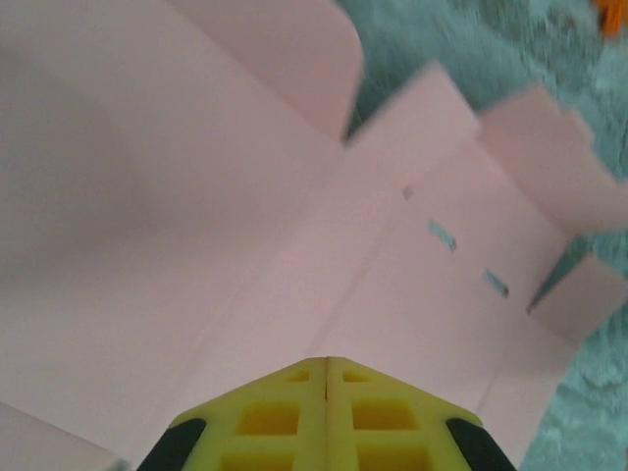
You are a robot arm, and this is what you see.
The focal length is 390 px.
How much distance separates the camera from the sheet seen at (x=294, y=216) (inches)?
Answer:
6.2 inches
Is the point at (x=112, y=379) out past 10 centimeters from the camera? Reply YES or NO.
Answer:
YES
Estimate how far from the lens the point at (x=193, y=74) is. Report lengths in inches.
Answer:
5.6 inches
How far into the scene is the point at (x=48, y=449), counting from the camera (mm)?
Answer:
129 millimeters
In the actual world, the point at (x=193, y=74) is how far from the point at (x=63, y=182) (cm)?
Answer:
5.9 centimeters
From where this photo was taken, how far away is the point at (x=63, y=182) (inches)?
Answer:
5.0 inches
